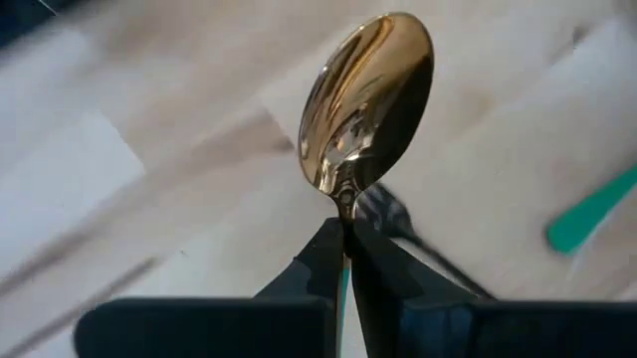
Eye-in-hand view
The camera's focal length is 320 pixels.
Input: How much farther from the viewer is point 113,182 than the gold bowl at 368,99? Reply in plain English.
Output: Depth-wise, point 113,182 exceeds the gold bowl at 368,99 by 0.071 m.
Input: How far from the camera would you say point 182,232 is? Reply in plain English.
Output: The distance from the camera to point 182,232 is 0.173 m.
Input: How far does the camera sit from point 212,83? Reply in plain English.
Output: The range from the camera to point 212,83 is 0.179 m.
